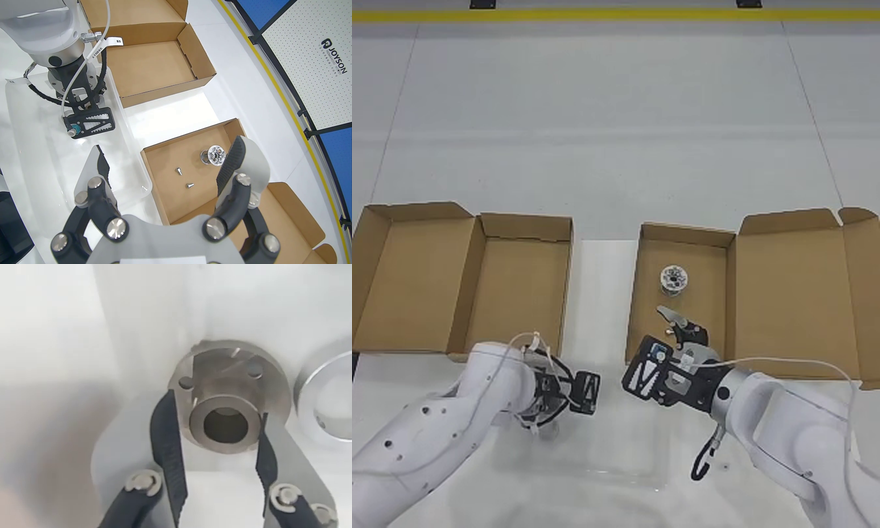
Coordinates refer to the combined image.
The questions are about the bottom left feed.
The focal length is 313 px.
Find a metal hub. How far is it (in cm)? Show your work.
Location: (229, 392)
Edge pixels: (215, 340), (247, 450)
Apparent size = sqrt((247 - 215)**2 + (450 - 340)**2) = 115 px
Physical size ~ 4.9 cm
Distance from the camera = focal length * physical size / apparent size = 313 * 4.9 / 115 = 13.3 cm
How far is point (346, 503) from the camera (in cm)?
17.8
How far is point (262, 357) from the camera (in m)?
0.13
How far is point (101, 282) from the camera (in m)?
0.12
